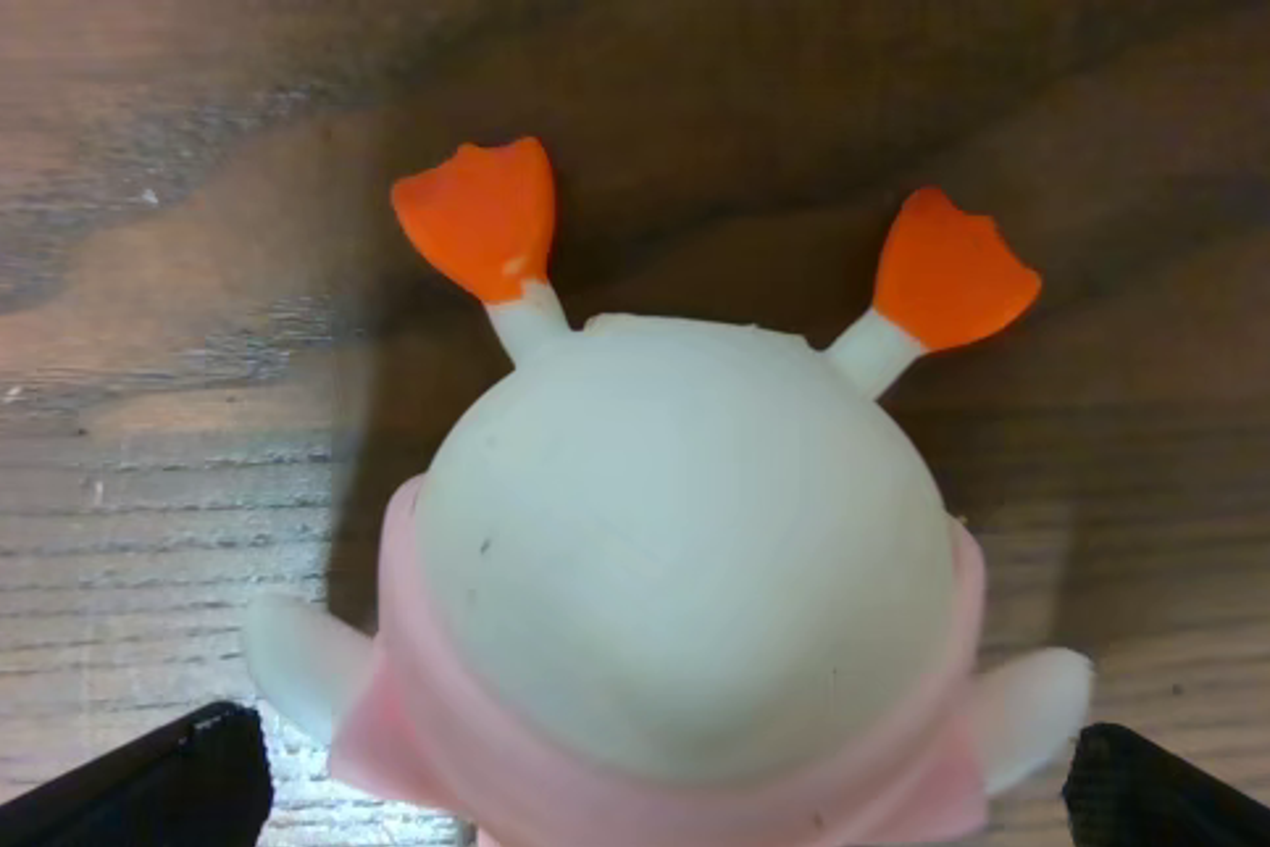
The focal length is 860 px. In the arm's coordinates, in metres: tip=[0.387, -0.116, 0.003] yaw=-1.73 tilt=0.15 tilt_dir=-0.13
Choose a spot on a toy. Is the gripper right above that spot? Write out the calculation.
Toy: pixel (658, 682)
Going straight down, the gripper lands at: (658, 783)
Offset right in the picture: about 0.000 m
Offset up in the picture: about 0.025 m
Picture right, in the arm's axes = (cos(yaw), sin(yaw)) = (cos(-1.73), sin(-1.73)) = (-0.159, -0.987)
Picture up, in the arm's axes = (-sin(yaw), cos(yaw)) = (0.987, -0.159)
Move = offset right * picture right + offset up * picture up = 0.000 * (-0.159, -0.987) + 0.025 * (0.987, -0.159) = (0.025, -0.004) m
New position = tip + move = (0.387, -0.116) + (0.025, -0.004) = (0.412, -0.120) m
Distance to move = sqrt(0.025^2 + (-0.004)^2) = 0.025 m
Lined up (within 0.02 m)? 0.025 >= 0.02, so no
